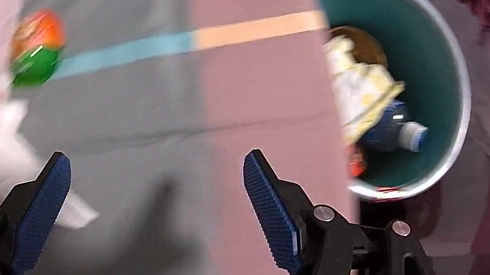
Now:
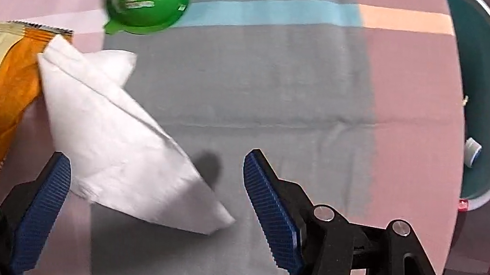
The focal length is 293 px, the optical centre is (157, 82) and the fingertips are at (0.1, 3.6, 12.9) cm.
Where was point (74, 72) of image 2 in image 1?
out of view
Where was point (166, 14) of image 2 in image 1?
[42, 72]
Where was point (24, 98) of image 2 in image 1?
out of view
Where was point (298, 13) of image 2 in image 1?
[137, 52]
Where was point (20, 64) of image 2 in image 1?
out of view
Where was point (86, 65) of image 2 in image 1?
out of view
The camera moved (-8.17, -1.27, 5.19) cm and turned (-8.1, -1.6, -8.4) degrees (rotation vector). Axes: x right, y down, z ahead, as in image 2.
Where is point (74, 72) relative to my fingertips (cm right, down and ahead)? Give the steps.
In image 1: out of view, so can't triangulate
Estimated depth ≈ 13.5 cm
Right of the camera = (x - centre x) * depth / focal length = (74 - 157) * 13.5 / 293 = -3.8 cm
Down from the camera = (y - centre y) * depth / focal length = (72 - 82) * 13.5 / 293 = -0.5 cm
From the fingertips = (right, down, depth) - fingertips = (-3.8, -0.5, 13.5) - (0.1, 3.6, 12.9) = (-3.9, -4.1, 0.6) cm
Between the fingers? no
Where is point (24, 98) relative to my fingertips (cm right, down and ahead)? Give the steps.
In image 1: out of view, so can't triangulate
Estimated depth ≈ 14.8 cm
Right of the camera ≈ -7.3 cm
Down from the camera ≈ 0.9 cm
From the fingertips = (right, down, depth) - fingertips = (-7.3, 0.9, 14.8) - (0.1, 3.6, 12.9) = (-7.4, -2.7, 1.9) cm
Between the fingers? no
